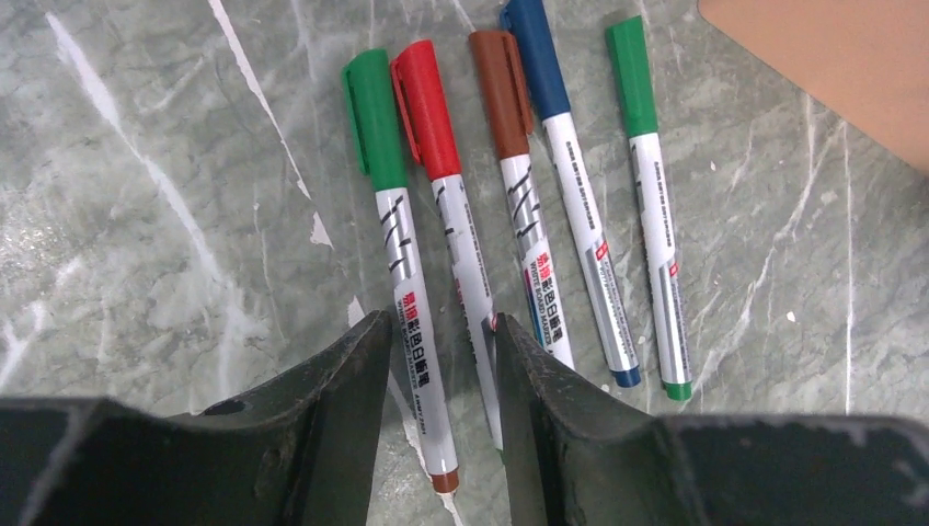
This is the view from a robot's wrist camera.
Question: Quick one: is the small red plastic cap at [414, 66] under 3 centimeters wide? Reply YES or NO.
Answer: YES

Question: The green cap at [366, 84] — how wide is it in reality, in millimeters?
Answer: roughly 14 millimeters

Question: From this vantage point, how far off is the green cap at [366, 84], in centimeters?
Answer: roughly 14.0 centimeters

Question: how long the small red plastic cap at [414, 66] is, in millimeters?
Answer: roughly 40 millimeters

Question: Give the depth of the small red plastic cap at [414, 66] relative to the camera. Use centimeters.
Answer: roughly 14.2 centimeters

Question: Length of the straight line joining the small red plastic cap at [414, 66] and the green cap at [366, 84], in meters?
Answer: roughly 0.016 meters

